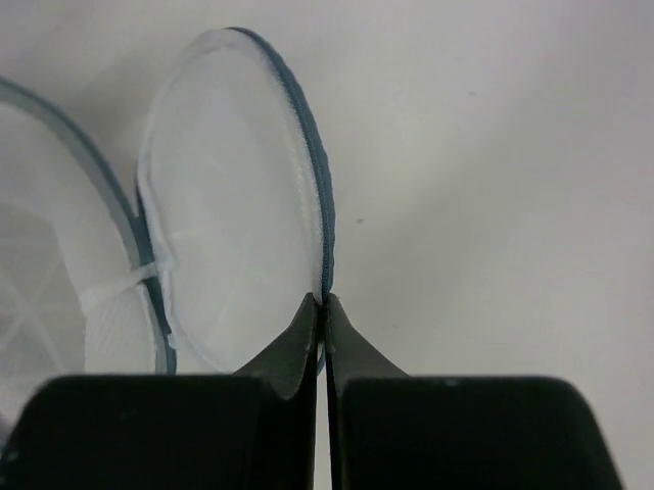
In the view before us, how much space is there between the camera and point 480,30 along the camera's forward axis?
12.42 inches

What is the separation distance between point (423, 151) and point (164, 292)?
212 millimetres

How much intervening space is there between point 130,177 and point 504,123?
11.23 inches

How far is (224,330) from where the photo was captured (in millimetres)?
187

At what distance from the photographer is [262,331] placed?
0.172 metres

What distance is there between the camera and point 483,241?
0.318m

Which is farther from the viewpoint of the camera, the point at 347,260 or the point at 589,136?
the point at 589,136

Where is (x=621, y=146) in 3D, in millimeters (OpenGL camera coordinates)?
(258, 87, -343)

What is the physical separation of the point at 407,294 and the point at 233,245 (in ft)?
0.568

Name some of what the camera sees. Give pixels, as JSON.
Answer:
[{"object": "zipper", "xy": [327, 230]}]

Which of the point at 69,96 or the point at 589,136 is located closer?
the point at 69,96

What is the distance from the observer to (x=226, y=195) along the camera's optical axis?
0.549 feet

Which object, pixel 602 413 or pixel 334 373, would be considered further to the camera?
pixel 602 413

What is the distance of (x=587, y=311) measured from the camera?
338 mm

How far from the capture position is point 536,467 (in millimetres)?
29

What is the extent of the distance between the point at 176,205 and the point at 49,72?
0.525 feet

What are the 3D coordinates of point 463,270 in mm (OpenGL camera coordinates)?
(109, -19, -315)

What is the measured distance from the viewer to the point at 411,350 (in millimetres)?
307
